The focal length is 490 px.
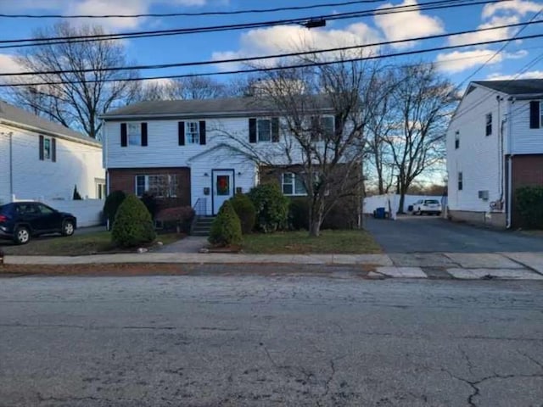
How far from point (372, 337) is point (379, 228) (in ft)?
67.9

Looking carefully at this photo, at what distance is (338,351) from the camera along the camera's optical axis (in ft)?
17.8

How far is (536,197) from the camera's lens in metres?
23.5

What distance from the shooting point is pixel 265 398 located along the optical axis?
165 inches

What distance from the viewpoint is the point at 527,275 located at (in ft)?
37.7

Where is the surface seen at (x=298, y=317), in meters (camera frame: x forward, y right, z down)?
(7.09, 0.39, 1.65)

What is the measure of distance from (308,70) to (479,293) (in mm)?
11803

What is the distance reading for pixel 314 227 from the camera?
18688 mm

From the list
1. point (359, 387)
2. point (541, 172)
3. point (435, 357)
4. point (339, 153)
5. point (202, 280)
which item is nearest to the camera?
point (359, 387)

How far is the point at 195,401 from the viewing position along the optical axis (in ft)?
13.5

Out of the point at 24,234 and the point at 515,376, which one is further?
the point at 24,234

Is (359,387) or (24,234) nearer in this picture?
(359,387)

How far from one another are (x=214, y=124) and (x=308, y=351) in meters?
22.6

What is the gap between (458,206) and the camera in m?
34.4

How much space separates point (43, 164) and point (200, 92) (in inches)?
1065

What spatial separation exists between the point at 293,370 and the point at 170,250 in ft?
39.6

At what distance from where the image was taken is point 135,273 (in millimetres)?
12469

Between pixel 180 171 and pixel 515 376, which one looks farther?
pixel 180 171

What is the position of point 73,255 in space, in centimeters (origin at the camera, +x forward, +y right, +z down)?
(1600, -644, 170)

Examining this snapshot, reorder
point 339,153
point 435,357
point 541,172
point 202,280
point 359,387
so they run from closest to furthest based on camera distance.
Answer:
point 359,387, point 435,357, point 202,280, point 339,153, point 541,172

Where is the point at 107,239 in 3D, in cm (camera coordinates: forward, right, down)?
(1856, -619, 136)

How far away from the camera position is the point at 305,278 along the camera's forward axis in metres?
11.2

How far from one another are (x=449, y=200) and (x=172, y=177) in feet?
71.4
